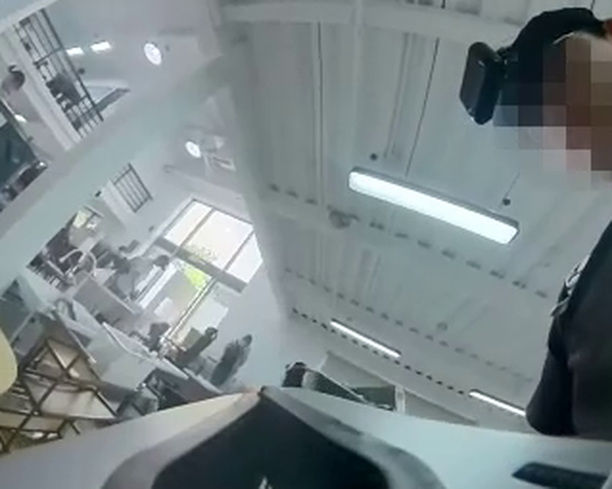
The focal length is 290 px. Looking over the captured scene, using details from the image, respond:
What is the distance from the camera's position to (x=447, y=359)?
3.911m

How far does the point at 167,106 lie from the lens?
149.1 cm

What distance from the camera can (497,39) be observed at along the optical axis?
1.082 m

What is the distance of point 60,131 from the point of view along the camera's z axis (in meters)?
4.454

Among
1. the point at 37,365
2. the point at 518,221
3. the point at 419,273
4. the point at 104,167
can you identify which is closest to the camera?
the point at 37,365

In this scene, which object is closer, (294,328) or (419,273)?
(419,273)

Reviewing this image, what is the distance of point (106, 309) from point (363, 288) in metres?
3.140

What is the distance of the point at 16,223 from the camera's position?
931 mm

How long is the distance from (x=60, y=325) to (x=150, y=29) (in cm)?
568.7

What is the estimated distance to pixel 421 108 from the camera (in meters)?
1.678

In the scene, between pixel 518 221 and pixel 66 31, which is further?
pixel 66 31

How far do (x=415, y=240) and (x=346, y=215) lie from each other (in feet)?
2.576

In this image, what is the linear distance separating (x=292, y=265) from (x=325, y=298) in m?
0.725

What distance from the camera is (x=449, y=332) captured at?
3.569 m

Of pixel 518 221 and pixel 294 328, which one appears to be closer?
pixel 518 221

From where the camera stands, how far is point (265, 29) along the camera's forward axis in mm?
1672

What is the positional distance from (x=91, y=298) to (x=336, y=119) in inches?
114.40

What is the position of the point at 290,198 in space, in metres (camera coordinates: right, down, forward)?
(-0.155, -0.479, 2.984)

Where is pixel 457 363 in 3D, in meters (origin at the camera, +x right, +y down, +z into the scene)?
(2.204, 1.689, 3.862)

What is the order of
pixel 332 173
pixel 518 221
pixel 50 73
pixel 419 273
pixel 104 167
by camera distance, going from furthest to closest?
pixel 50 73
pixel 419 273
pixel 332 173
pixel 518 221
pixel 104 167

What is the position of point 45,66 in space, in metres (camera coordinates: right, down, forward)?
(-5.107, -3.664, 3.852)

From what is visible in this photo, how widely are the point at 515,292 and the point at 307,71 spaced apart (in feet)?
8.353

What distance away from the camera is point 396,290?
3.451m
